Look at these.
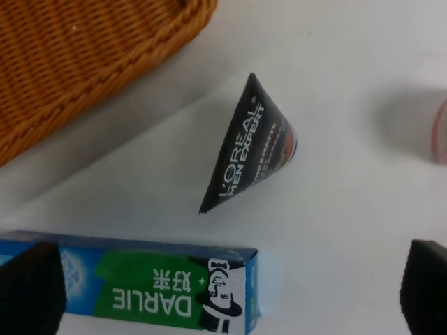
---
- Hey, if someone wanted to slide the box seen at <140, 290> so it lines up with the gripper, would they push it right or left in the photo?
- Right
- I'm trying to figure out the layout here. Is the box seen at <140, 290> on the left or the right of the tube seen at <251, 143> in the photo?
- Left
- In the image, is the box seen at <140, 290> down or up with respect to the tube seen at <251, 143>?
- Down
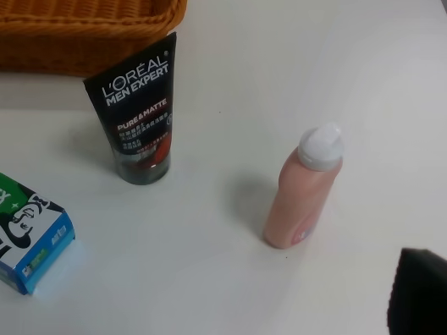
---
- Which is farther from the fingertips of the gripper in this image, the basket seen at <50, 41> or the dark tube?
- The basket
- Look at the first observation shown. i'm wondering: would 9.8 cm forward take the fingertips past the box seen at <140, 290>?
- No
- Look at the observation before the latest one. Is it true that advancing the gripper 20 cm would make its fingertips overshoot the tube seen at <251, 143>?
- Yes
